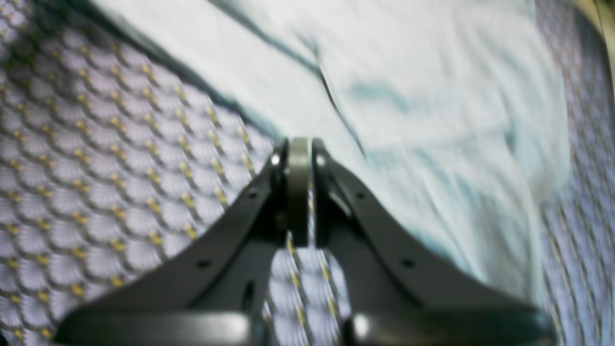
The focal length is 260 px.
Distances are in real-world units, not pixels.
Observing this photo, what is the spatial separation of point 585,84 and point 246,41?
0.466 m

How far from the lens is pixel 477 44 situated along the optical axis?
34.1cm

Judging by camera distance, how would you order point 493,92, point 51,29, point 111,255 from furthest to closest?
1. point 493,92
2. point 51,29
3. point 111,255

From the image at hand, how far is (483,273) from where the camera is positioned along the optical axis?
24.9cm

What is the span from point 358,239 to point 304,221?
2.8cm

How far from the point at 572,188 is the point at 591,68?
0.217 m

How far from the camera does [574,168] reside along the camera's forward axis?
1.020 feet

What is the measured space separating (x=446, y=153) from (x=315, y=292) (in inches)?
7.73

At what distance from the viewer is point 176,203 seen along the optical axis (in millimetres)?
230

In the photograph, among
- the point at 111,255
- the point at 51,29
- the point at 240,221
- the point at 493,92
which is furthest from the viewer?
the point at 493,92

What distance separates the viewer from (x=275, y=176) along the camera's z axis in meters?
0.095

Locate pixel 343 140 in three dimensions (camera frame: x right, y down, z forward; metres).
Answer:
(0.037, -0.034, 0.269)

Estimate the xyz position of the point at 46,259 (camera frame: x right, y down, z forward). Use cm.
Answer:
(-20.5, 6.8, 20.4)

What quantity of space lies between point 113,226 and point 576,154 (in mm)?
506

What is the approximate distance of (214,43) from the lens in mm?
277

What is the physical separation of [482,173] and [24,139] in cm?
44.0

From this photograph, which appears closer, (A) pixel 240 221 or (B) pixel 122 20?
(A) pixel 240 221

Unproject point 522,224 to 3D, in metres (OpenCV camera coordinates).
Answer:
(0.223, 0.052, 0.269)

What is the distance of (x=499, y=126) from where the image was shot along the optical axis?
12.03 inches

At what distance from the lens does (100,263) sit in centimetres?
20.8

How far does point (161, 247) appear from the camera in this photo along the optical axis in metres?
0.216

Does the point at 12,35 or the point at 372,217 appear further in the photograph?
the point at 12,35

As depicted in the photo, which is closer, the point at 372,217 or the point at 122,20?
the point at 372,217
